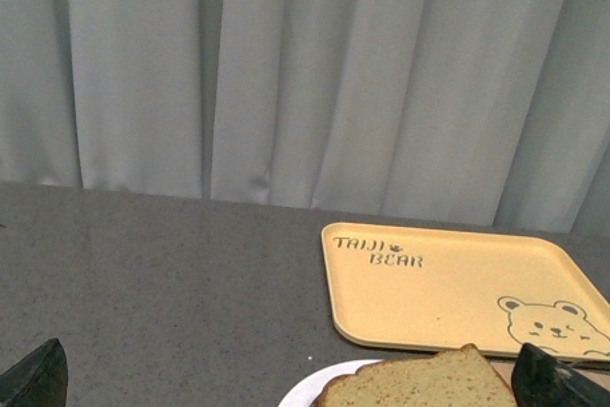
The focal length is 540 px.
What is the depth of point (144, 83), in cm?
67.6
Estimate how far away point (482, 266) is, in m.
0.655
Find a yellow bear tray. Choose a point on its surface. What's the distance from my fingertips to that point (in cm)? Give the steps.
Where the fingertips would meet: at (290, 358), depth ≈ 10.2 cm
Yellow bear tray: at (431, 290), depth ≈ 60.6 cm
Ahead = object depth − fingertip depth = 60.6 − 10.2 = 50.4 cm
Right of the fingertips ≈ 21.2 cm
Down from the fingertips ≈ 1.4 cm
Distance = √(ahead² + right² + down²) = √(50.4² + 21.2² + 1.4²) = 54.7 cm
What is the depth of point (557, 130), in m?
0.678
